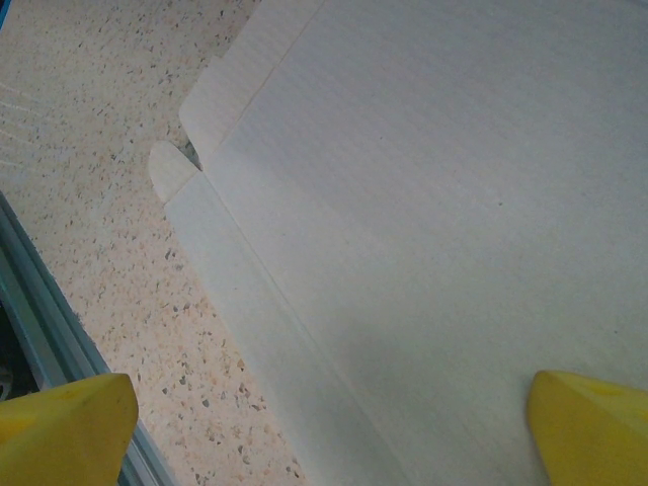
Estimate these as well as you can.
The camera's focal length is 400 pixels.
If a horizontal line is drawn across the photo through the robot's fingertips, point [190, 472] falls below it.
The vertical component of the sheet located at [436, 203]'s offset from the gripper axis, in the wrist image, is 31 mm up.
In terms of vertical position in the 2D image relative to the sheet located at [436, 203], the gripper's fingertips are further down.
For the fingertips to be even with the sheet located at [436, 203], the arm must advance 45 mm.
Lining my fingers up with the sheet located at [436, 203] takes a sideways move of 32 mm to the right.
